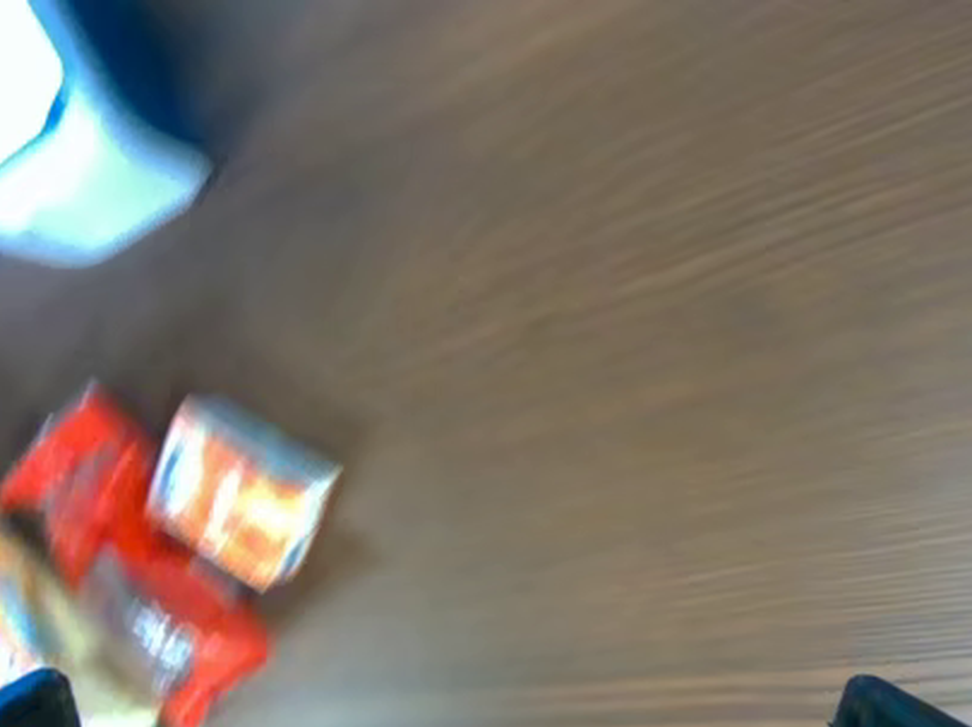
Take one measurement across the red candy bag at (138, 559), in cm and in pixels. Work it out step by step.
Real size ≈ 14.5 cm
Edges: (43, 433), (234, 685)
Apparent size = √((234 - 43)² + (685 - 433)²) = 316 px
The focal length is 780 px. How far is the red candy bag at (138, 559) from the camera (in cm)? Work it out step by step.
Depth = focal length × real size / apparent size = 780 × 14.5 / 316 = 35.8 cm
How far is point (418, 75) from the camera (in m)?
0.309
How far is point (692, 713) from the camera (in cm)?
29.7
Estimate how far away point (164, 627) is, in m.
0.338
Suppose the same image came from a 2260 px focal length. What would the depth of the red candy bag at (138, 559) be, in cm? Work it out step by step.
Depth = focal length × real size / apparent size = 2260 × 14.5 / 316 = 103.7 cm
